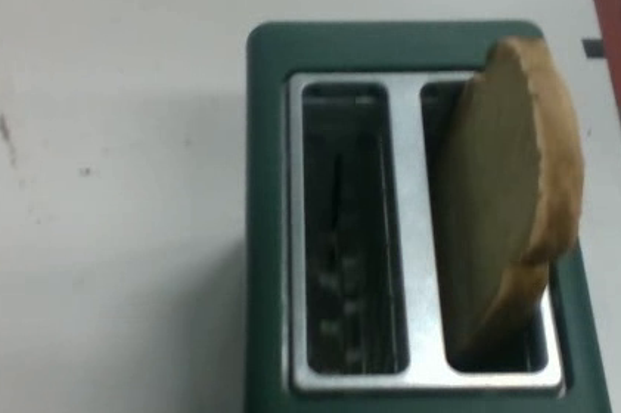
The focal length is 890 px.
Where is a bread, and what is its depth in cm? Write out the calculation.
Position in the image: (511, 162)
Edge pixels: (508, 39), (508, 335)
Span in pixels = 335 - 39 = 296 px
Actual span ≈ 10.6 cm
Distance = focal length * actual span / span in pixels = 890 * 10.6 / 296 = 31.9 cm
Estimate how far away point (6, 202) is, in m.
0.529
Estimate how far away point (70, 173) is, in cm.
54.1
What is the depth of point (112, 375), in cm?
48.0
